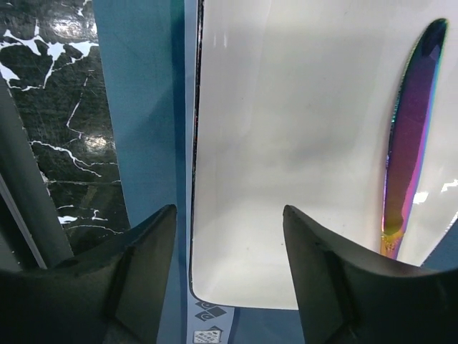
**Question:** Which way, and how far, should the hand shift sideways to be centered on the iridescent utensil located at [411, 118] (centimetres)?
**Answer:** Right 9.5 cm

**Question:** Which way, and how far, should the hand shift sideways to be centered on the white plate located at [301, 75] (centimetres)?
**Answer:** Right 3.6 cm

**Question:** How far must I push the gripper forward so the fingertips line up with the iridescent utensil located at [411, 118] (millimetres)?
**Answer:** 34 mm

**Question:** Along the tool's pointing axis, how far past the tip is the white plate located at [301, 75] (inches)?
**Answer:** 1.7 in

